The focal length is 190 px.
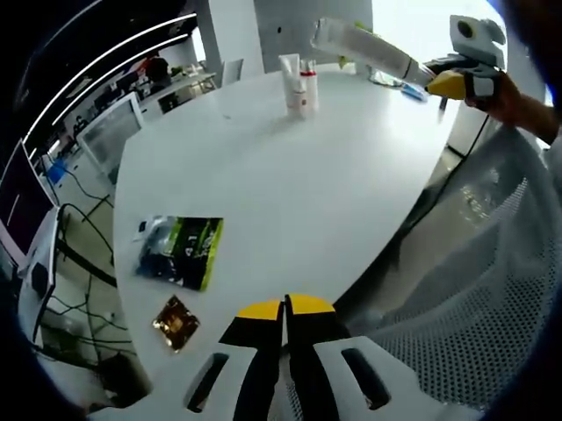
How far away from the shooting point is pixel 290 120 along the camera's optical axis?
0.467 meters

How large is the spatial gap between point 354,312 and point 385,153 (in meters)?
0.318

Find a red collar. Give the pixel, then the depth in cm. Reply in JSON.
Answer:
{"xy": [307, 74], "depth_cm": 39.1}

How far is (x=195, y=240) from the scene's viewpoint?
0.258m

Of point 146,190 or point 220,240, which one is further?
point 146,190

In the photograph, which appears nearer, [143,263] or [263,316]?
[263,316]

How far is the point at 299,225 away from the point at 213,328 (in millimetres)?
178

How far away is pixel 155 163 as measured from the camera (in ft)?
1.428

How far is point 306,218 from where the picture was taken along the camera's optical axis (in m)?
0.264

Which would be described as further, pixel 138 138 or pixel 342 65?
pixel 342 65

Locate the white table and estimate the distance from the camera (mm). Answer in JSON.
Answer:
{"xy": [290, 184], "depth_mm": 309}

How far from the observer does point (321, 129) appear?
41.8 centimetres

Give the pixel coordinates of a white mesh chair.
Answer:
(474, 289)

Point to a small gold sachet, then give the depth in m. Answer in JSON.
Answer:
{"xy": [175, 321], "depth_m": 0.184}

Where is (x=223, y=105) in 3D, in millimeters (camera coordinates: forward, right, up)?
(646, -248, 427)

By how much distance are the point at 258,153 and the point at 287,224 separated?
0.637 ft

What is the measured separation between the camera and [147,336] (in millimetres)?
166

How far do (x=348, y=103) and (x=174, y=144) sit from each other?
58.9 cm

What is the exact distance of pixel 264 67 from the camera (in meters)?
2.860

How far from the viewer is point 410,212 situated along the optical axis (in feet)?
0.815

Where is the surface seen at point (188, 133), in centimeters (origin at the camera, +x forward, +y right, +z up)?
(51.8, -31.6, 25.2)
